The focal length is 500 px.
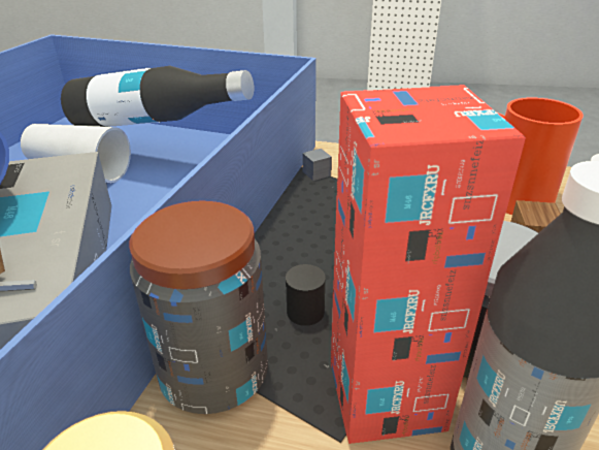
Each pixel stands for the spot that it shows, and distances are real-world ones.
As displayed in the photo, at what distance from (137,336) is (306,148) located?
371 millimetres

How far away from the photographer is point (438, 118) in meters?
0.228

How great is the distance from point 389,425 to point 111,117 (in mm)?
449

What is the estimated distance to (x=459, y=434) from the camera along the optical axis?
0.298m

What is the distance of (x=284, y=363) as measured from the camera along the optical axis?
379 millimetres

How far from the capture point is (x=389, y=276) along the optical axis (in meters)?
0.247

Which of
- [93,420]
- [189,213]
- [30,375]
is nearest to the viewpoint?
[93,420]

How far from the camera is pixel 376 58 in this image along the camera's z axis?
1.637 metres

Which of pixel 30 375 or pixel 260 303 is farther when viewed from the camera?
pixel 260 303

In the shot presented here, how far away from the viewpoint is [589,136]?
2.338 metres

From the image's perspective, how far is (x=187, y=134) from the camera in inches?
28.10

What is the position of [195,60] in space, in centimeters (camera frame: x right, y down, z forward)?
(-13.9, -21.9, 66.7)

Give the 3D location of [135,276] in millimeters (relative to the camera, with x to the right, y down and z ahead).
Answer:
(-96, 30, 296)

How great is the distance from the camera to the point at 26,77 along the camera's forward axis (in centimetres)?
69.1

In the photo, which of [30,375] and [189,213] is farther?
[189,213]

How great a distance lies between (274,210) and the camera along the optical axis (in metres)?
0.555

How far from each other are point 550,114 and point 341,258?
14.61 inches

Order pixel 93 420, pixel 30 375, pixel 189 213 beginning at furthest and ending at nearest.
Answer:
pixel 189 213
pixel 30 375
pixel 93 420

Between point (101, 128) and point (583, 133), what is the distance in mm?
2400

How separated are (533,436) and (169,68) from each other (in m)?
0.479

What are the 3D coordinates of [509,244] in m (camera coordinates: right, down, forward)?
(0.144, 0.013, 0.345)

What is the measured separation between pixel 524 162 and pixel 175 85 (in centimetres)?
37.1
